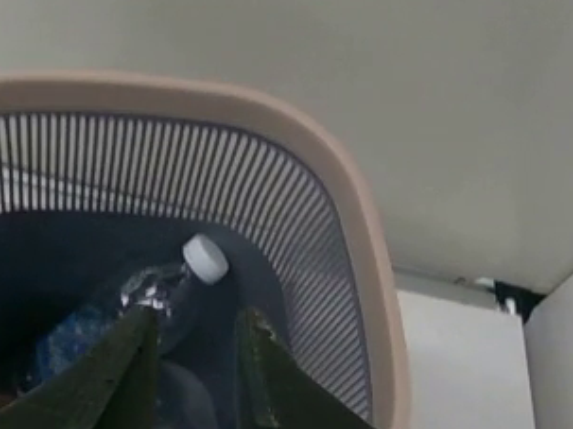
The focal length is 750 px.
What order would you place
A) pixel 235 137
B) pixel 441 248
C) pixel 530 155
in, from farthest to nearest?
pixel 441 248 > pixel 530 155 > pixel 235 137

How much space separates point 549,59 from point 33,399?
21.37 inches

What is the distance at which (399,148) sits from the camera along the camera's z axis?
65.5 centimetres

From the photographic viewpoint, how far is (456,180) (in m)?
0.682

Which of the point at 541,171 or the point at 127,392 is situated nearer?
the point at 127,392

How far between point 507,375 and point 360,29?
1.215ft

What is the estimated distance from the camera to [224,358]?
1.679 ft

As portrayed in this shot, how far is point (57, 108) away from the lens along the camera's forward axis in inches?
15.84

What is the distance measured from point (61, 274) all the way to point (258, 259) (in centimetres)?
13.9

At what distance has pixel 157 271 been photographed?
49.1 centimetres

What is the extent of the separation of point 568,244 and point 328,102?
29.0cm

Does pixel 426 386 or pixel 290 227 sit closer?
pixel 290 227

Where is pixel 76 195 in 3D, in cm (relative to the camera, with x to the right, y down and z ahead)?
(-13.1, -1.2, 45.5)

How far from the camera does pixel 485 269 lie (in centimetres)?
78.2

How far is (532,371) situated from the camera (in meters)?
0.758

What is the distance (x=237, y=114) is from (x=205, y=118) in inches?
0.74

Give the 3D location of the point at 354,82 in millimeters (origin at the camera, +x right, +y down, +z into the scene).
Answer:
(53, -105, 601)

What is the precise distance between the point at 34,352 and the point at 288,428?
46.9cm

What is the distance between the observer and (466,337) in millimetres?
739

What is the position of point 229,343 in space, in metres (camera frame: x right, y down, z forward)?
(-0.040, 0.089, 0.511)

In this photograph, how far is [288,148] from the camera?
1.407 ft

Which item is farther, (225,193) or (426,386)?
(426,386)

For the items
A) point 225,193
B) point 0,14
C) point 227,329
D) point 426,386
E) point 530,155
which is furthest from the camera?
point 426,386
